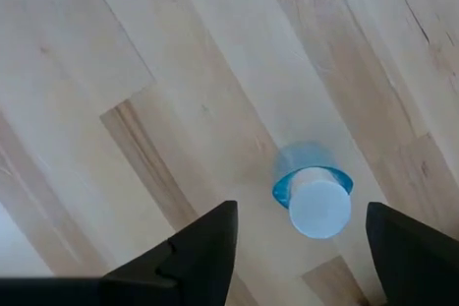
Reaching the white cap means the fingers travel 0.7 cm to the right, 0.1 cm up and 1.0 cm forward.
